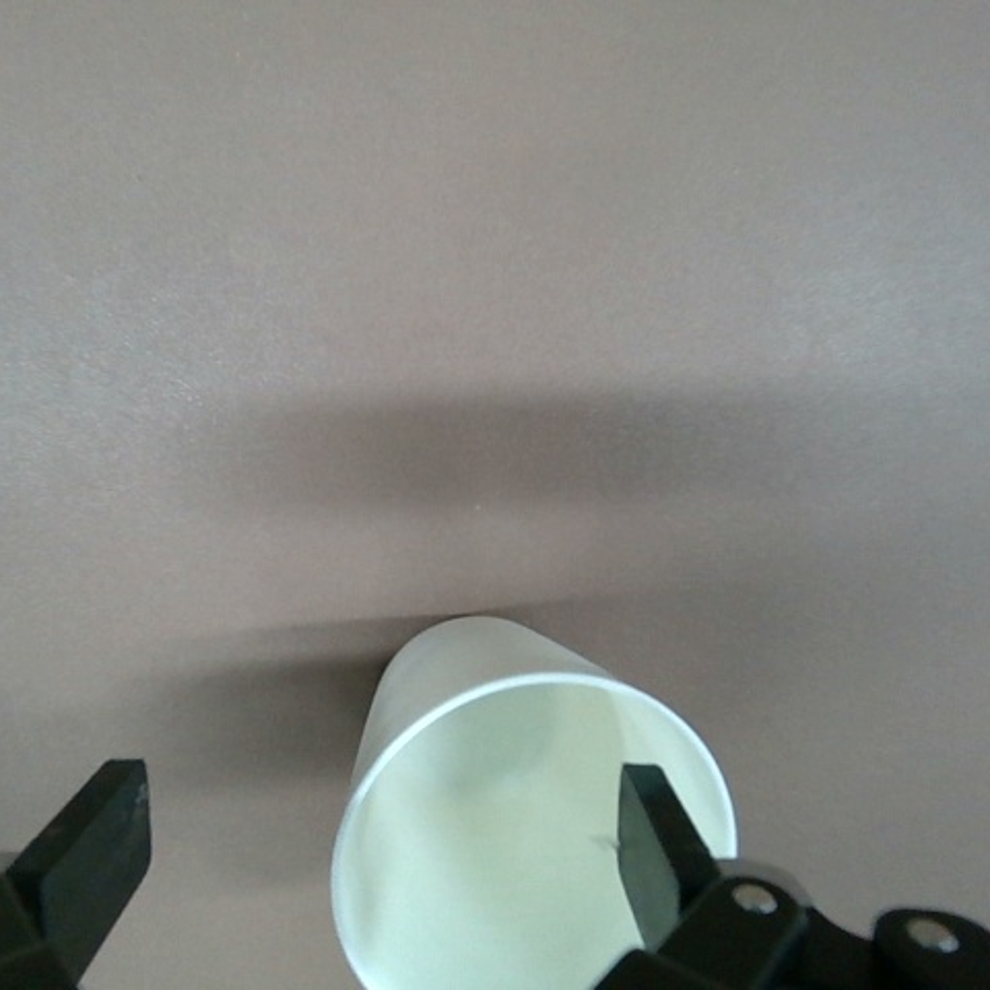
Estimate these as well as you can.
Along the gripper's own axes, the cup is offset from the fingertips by 21 millimetres right, 30 millimetres down and 29 millimetres forward.
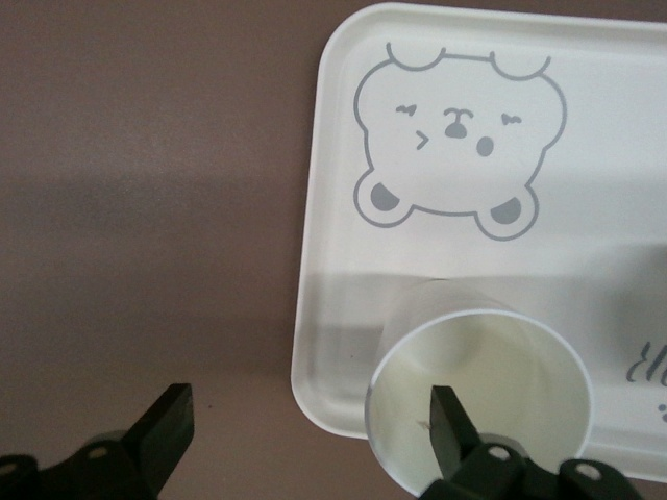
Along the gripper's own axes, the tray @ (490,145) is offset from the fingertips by 87 millimetres right, 113 millimetres up and 47 millimetres forward.
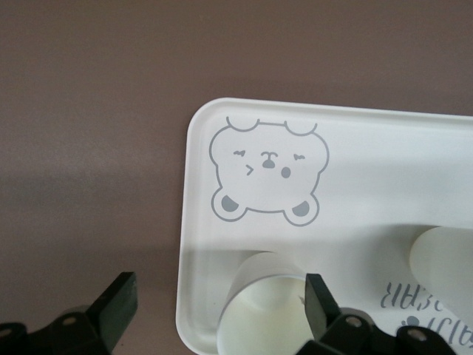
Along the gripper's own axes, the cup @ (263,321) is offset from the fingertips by 31 millimetres right, 65 millimetres down and 75 millimetres forward.
